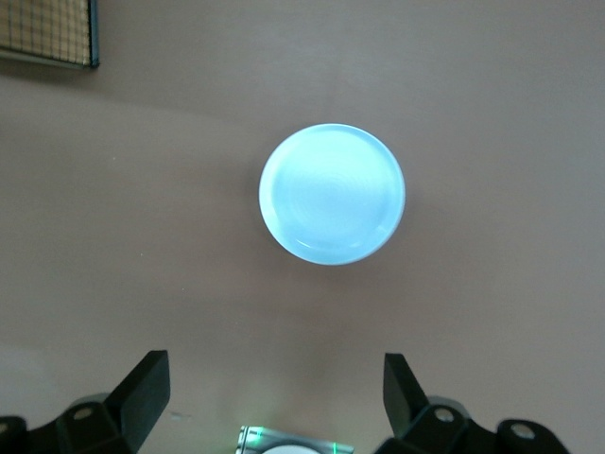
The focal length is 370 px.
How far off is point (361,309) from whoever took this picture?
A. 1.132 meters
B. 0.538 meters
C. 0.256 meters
B. 0.538 meters
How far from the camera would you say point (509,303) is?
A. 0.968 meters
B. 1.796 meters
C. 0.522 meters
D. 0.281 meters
C. 0.522 meters
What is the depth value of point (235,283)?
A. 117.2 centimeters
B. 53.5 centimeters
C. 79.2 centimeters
B. 53.5 centimeters
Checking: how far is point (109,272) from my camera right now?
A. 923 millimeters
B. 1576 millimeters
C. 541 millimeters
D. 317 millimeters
C. 541 millimeters
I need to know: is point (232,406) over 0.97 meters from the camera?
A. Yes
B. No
B. No
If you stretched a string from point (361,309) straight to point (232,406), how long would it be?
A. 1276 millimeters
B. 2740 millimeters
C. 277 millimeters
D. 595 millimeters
C. 277 millimeters
